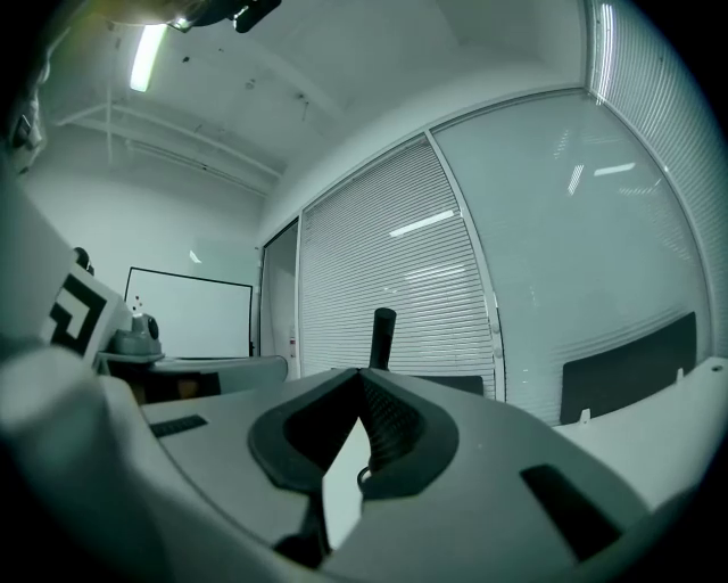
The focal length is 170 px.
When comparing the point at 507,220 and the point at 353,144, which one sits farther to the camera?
the point at 353,144

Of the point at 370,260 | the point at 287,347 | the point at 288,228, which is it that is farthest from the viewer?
the point at 287,347

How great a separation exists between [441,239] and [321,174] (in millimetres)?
1265

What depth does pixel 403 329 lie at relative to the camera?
77.2cm

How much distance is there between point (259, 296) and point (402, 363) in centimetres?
177.5

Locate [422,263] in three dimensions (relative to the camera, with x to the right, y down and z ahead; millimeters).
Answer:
(269, -115, 766)

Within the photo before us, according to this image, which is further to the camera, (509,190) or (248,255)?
(248,255)

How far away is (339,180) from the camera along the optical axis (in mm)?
1175

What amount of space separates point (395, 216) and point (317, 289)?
686 millimetres

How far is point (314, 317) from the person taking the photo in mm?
1140

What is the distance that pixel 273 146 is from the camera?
1703mm

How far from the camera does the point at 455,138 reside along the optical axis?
0.708m

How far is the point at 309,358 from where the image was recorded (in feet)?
3.648

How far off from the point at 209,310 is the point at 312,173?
160.7 centimetres

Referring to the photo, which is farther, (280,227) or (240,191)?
(240,191)

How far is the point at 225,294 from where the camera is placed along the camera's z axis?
1344mm

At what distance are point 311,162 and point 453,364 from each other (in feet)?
6.905

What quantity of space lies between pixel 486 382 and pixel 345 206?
4.151ft

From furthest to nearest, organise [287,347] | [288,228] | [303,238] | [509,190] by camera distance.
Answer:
[287,347], [288,228], [303,238], [509,190]

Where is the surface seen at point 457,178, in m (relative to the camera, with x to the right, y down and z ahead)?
(0.459, -0.542, 0.697)

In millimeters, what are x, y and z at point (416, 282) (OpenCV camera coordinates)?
(241, -26, 769)

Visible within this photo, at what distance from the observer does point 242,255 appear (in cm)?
182.5

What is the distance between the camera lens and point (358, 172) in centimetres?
110.3
